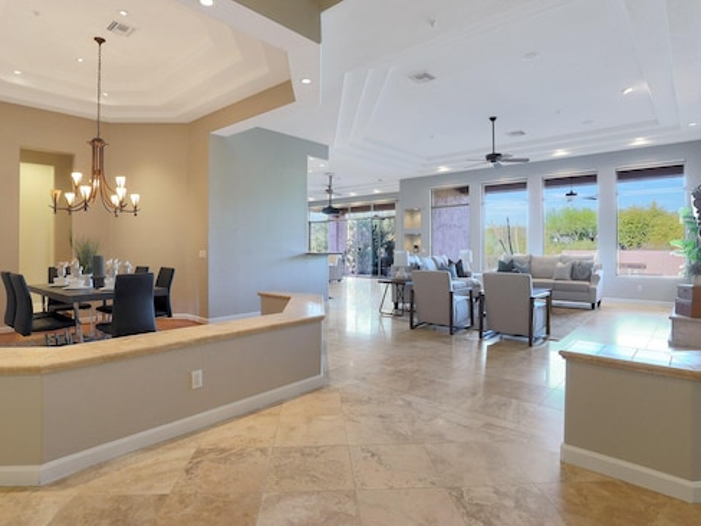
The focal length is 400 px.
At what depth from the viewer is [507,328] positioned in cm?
528

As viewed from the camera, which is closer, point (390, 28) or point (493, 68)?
point (390, 28)

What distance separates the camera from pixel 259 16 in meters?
2.97

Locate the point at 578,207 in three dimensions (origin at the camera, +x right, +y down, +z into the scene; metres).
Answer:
(5.46, -1.35, 9.76)

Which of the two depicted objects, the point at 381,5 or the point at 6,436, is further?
the point at 381,5

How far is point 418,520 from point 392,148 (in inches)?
329

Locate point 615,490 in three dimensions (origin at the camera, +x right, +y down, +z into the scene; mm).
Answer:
(1343, 1153, 2120)

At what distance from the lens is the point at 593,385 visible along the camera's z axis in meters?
2.26

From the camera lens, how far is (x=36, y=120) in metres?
5.77

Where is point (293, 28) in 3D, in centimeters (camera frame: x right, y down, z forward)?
(-46, -191, 316)

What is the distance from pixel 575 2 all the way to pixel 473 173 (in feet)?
25.8

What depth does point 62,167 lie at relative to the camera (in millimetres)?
6699

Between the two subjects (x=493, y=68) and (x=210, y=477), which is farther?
(x=493, y=68)

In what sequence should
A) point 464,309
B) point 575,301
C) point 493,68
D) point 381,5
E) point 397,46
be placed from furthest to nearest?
point 575,301, point 464,309, point 493,68, point 397,46, point 381,5

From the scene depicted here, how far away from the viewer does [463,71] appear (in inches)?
202

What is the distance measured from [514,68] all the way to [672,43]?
1.56 m

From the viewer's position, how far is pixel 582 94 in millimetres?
6030

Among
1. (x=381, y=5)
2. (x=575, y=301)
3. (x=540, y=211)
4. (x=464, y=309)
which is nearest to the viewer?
(x=381, y=5)

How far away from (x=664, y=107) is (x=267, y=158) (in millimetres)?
6459

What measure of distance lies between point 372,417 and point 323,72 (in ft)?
12.0

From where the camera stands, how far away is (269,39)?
334cm

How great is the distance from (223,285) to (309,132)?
3165 millimetres

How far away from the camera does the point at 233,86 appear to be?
535cm
